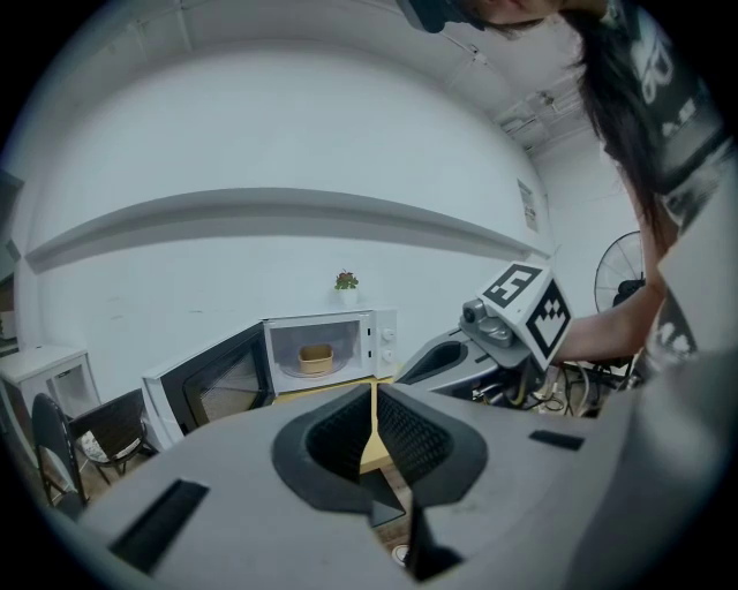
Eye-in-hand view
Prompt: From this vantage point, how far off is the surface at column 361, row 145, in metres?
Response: Around 0.715m

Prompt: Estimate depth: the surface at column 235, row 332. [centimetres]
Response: Around 29.0cm

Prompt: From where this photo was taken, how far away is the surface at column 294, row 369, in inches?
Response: Around 21.5in

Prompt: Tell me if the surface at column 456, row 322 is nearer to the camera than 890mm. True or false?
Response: False

